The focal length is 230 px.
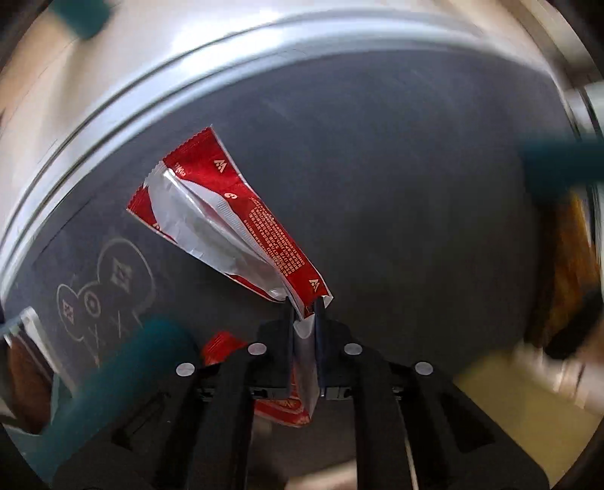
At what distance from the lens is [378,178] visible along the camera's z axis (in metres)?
0.138

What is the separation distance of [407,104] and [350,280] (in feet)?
0.437

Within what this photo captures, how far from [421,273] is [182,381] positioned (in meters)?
0.154

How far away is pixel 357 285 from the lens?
14.4 centimetres

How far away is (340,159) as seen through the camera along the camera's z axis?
0.134 m

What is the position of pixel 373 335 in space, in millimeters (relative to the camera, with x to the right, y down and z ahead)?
(52, 63, 150)

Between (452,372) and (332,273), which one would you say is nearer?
(332,273)

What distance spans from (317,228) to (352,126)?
2.76 inches

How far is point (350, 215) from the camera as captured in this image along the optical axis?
13.9 centimetres

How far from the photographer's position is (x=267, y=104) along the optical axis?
127 millimetres

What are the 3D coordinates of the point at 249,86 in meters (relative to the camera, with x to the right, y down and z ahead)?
(-0.033, -0.104, 0.124)

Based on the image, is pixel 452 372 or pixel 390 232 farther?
pixel 452 372

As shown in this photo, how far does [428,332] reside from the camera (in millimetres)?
156

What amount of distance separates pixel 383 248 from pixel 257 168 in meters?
0.093

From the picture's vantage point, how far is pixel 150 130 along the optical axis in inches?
4.77

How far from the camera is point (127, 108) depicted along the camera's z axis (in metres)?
0.116
